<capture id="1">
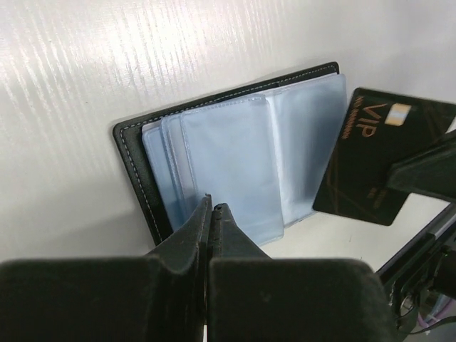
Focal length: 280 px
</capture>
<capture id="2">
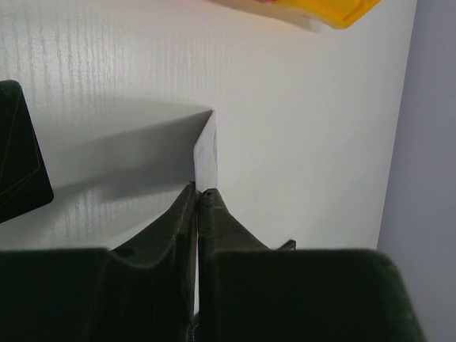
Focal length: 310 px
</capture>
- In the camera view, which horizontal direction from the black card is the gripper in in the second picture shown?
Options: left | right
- right
